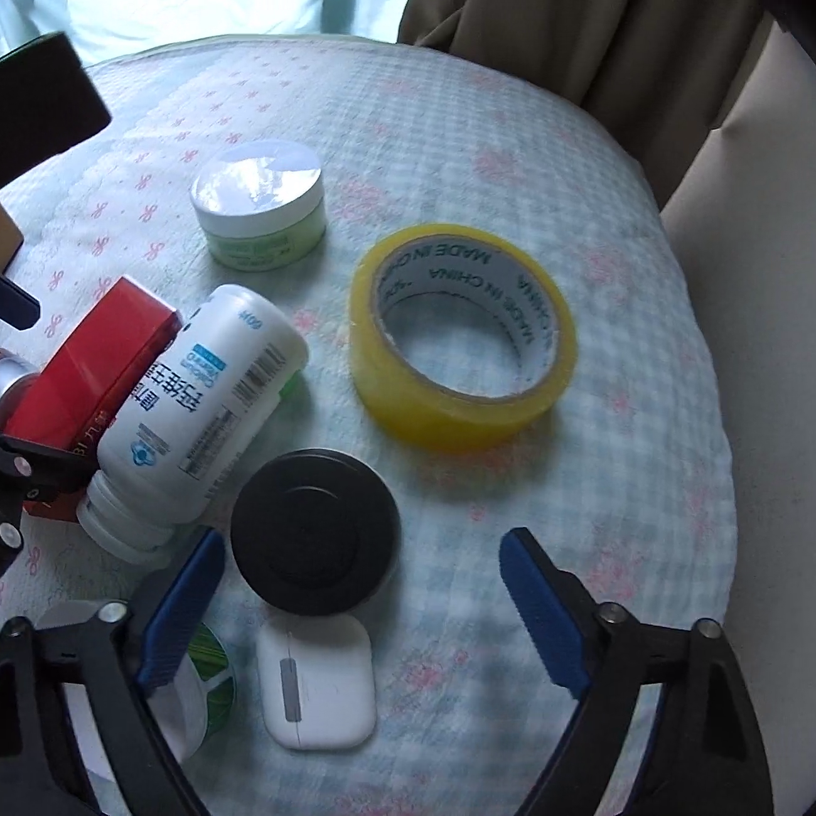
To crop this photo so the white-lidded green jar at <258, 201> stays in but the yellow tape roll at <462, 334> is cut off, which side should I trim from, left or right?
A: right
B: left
A
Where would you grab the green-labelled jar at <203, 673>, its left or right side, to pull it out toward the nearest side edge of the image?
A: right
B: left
B
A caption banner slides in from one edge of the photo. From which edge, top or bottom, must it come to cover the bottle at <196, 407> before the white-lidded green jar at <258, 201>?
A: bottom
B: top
A
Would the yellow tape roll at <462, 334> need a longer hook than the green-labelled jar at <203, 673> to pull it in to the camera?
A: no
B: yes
B
